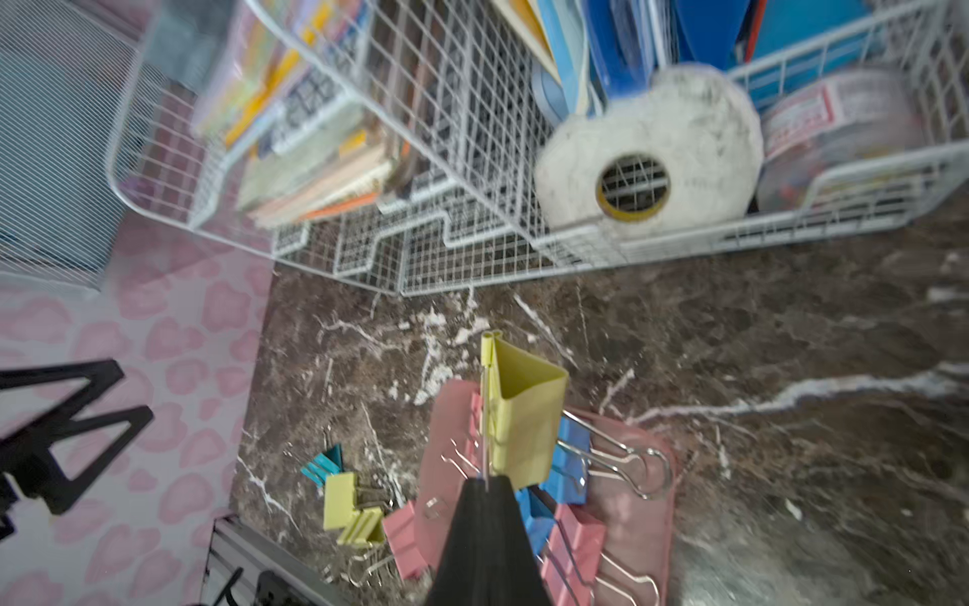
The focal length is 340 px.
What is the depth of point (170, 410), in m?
0.573
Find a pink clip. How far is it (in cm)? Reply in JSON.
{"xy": [583, 528], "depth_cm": 22.1}
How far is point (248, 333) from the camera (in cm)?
67.4
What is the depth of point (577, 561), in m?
0.222
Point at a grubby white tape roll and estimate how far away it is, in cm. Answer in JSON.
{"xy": [691, 124], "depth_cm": 17.4}
